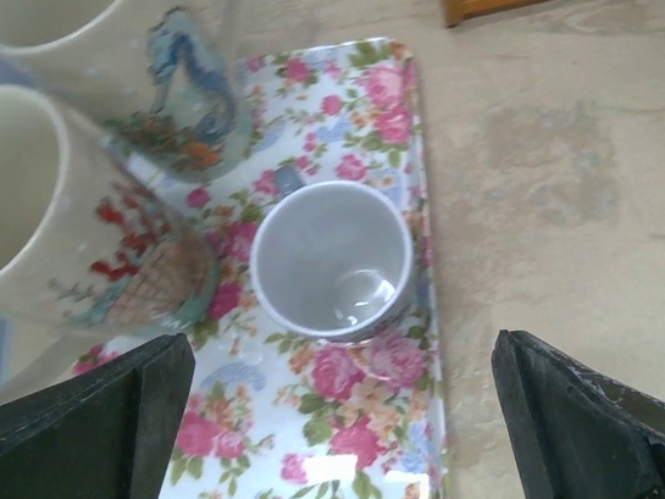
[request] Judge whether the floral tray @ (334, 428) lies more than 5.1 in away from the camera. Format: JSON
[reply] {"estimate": true}
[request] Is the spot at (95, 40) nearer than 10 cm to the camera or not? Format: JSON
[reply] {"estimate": false}
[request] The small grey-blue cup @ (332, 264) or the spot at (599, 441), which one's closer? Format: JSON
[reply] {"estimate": "spot at (599, 441)"}
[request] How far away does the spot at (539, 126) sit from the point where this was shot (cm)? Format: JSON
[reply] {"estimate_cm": 31.0}
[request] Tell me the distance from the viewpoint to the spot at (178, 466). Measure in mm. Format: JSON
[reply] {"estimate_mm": 296}
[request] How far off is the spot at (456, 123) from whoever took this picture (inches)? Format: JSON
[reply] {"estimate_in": 12.8}
